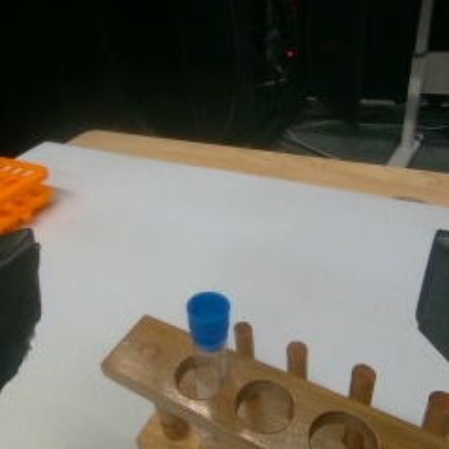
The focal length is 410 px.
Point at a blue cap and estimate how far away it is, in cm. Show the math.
Position in the image: (208, 304)
Edges: (208, 292), (208, 350)
Size in the image = 350 - 292 = 58 px
Actual size: about 2.2 cm
Distance = focal length * actual size / size in the image = 410 * 2.2 / 58 = 15.6 cm
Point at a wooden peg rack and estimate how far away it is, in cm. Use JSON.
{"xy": [270, 410], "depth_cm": 16.6}
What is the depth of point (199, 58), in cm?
153.6
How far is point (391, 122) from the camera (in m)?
1.85
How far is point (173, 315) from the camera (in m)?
0.32
